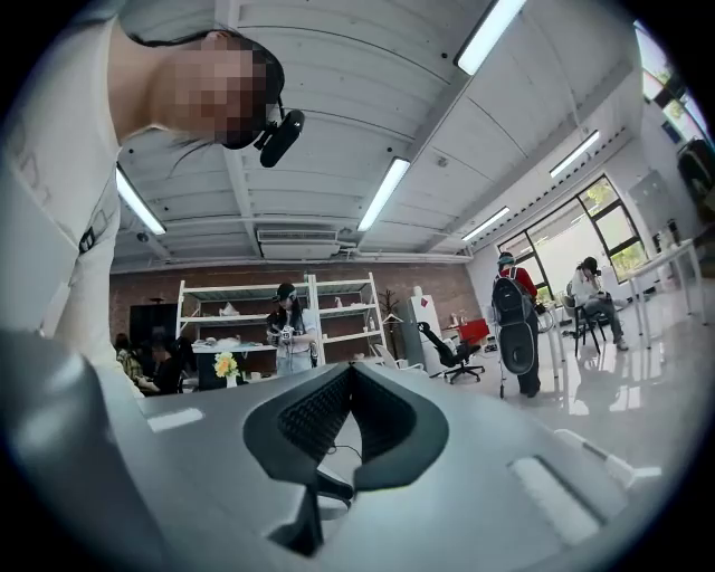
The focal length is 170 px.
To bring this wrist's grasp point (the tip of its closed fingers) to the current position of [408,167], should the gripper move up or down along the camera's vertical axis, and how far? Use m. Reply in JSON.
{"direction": "up", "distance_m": 1.251}

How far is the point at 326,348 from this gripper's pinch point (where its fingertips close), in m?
2.964

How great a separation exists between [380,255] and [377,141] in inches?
84.44

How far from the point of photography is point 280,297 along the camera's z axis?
4.795 ft

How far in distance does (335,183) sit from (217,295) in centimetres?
243.2

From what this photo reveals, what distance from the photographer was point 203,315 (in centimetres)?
228.0

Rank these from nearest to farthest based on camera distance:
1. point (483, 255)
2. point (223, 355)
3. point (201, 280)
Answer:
point (223, 355)
point (201, 280)
point (483, 255)

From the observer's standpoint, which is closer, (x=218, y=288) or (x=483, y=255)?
(x=218, y=288)

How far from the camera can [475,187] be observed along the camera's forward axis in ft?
7.553

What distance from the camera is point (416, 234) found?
359.9 cm

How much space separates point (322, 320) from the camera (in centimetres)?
291.9

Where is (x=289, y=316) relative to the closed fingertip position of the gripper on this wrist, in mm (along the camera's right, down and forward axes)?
(-593, 274, 1394)

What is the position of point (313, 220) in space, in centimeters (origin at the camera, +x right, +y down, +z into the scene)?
(-61.0, -90.8, 239.9)

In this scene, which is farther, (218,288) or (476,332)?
(476,332)

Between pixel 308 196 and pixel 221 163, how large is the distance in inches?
45.84

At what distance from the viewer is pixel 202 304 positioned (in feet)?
7.635

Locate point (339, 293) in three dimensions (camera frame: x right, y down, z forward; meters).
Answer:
(-0.296, 0.225, 3.230)

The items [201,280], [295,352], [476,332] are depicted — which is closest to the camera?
[295,352]

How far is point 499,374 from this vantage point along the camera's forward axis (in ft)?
5.841

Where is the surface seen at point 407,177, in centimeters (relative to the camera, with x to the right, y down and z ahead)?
(73.2, -145.0, 207.0)

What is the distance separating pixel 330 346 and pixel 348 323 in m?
0.529

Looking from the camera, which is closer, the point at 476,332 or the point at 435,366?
the point at 435,366

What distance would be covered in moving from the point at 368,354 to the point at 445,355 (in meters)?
1.365

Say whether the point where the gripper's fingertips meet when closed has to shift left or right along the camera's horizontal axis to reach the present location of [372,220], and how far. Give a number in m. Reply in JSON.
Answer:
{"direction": "right", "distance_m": 0.264}

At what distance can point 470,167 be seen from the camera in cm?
190.2

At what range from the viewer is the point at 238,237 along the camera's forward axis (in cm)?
258.4

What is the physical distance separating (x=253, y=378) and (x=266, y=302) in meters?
1.272
